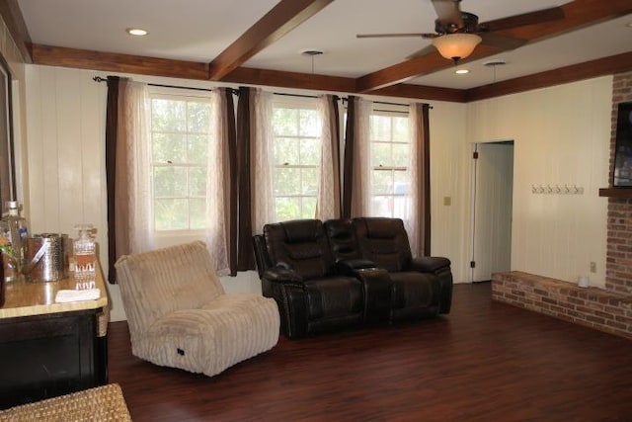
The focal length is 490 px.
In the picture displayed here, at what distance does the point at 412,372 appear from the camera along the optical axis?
364 centimetres

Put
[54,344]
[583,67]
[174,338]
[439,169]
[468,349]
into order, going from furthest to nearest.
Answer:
[439,169] > [583,67] > [468,349] > [174,338] > [54,344]

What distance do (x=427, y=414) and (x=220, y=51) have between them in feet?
11.5

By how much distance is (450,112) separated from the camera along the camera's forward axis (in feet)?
21.5

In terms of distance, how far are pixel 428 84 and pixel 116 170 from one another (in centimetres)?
383

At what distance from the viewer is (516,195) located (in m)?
5.95

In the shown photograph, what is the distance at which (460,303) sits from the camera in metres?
5.64

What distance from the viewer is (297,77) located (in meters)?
5.48

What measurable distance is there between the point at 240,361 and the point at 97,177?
2.35 metres

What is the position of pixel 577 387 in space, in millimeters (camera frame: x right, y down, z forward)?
(1776, 1202, 3354)

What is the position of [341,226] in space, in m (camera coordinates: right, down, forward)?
(0.27, 0.17, 5.36)

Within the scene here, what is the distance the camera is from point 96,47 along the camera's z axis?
14.7 feet

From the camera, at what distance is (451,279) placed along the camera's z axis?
5.11 metres

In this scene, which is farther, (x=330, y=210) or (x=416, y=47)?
(x=330, y=210)

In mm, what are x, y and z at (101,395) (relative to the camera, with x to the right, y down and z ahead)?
(-738, 635, 1695)

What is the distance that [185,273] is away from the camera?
394 cm

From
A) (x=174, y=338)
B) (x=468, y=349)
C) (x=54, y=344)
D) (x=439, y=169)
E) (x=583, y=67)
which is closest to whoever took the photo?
(x=54, y=344)

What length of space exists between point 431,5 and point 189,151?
284cm

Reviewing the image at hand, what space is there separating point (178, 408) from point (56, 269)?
1.24m

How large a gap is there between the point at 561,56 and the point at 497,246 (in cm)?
293

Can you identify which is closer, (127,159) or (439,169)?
(127,159)

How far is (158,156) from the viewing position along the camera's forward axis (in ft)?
16.3

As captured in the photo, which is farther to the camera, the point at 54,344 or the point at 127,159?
the point at 127,159
